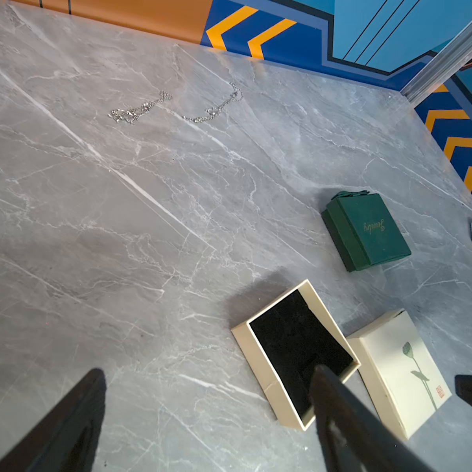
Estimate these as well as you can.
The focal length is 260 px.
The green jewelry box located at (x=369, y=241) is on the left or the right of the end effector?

Right, that's it.

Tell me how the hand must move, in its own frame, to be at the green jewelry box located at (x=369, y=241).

Go 18.9 centimetres to the right, 6.4 centimetres down and 21.3 centimetres forward.

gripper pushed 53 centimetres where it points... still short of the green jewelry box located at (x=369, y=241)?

no

